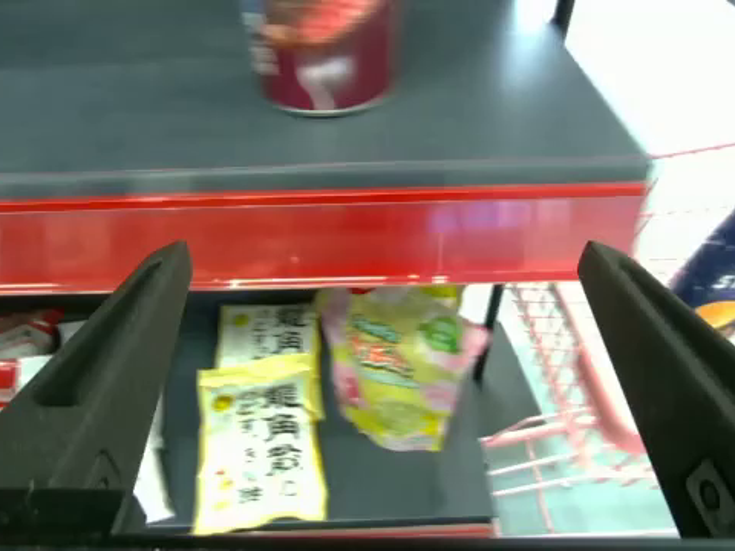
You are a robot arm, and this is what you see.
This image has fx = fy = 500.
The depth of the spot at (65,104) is 231 millimetres.
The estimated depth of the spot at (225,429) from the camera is 518 millimetres.
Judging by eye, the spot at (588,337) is 382 millimetres from the camera.
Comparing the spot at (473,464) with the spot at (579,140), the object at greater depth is the spot at (473,464).
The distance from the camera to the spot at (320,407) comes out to 560 millimetres.
